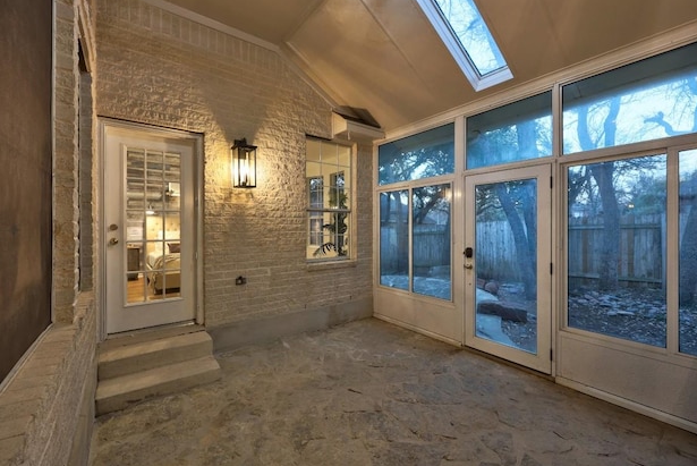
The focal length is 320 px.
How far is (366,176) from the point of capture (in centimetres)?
474

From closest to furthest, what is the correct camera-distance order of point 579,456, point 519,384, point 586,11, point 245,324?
point 579,456 < point 586,11 < point 519,384 < point 245,324

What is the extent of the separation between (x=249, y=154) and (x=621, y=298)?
368cm

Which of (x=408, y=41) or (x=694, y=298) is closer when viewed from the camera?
(x=694, y=298)

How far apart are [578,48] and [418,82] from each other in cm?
145

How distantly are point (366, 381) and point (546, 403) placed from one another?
4.75 ft

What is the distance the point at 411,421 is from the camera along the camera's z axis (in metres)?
2.33

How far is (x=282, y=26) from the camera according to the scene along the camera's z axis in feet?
11.5

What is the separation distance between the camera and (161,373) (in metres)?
2.72

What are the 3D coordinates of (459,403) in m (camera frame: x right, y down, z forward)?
(0.88, 1.35, 2.55)

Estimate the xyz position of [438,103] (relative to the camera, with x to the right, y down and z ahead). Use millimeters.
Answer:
(1043, -1510, 3690)

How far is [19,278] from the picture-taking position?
105cm

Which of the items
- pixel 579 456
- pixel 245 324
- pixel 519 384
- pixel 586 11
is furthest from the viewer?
pixel 245 324

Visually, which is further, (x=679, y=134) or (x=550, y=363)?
(x=550, y=363)

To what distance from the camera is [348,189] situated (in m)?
4.67

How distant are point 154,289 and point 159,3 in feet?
9.33

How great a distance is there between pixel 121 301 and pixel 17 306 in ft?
7.57

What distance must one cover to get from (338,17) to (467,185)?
7.34 feet

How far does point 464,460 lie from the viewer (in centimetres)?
195

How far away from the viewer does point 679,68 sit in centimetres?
229

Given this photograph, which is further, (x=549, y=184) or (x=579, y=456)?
(x=549, y=184)

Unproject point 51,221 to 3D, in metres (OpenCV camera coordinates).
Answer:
(-1.34, -0.05, 1.41)

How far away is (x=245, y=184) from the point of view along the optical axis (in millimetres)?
3445
